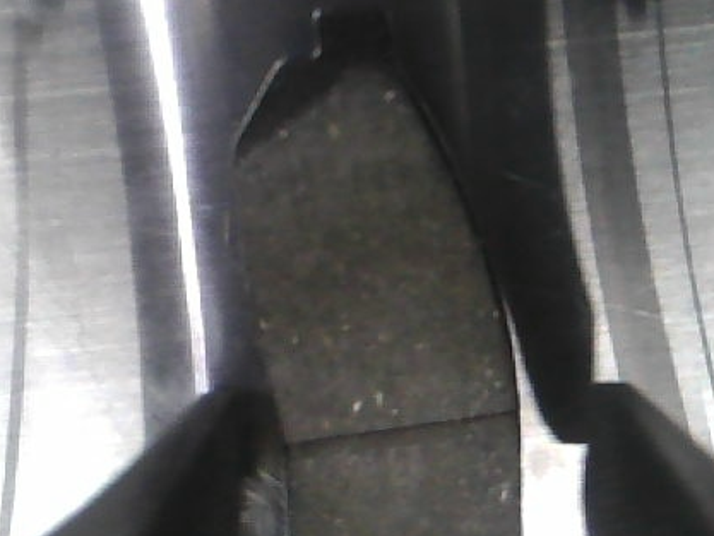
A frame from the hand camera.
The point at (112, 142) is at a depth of 13 cm.
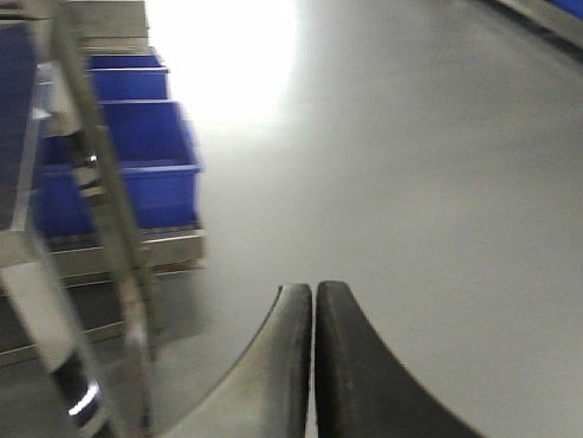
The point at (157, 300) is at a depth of 141 cm.
